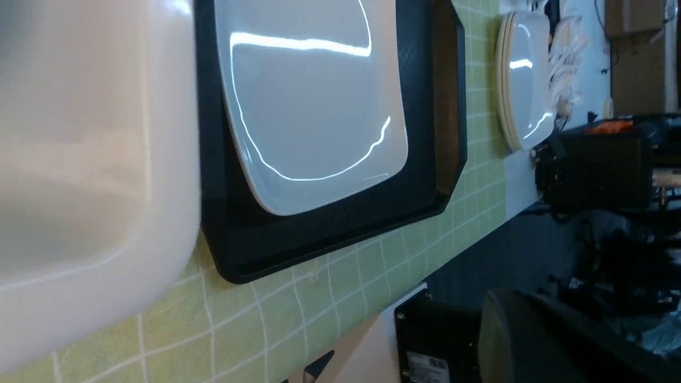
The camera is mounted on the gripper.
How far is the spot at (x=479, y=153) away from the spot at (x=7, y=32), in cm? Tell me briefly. A string stretched from the spot at (x=479, y=153) to the spot at (x=7, y=32) would measure 54.8 centimeters.
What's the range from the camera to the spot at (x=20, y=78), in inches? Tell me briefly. From the lens, the spot at (x=20, y=78) is about 8.5 inches away.
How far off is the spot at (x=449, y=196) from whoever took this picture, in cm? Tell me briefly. The spot at (x=449, y=196) sits 54.8 centimeters from the camera.
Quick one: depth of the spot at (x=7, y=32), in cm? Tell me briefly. The spot at (x=7, y=32) sits 21.1 centimeters from the camera.
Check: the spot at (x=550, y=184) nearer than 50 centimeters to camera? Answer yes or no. no
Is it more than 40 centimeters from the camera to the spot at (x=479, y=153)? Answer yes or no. yes
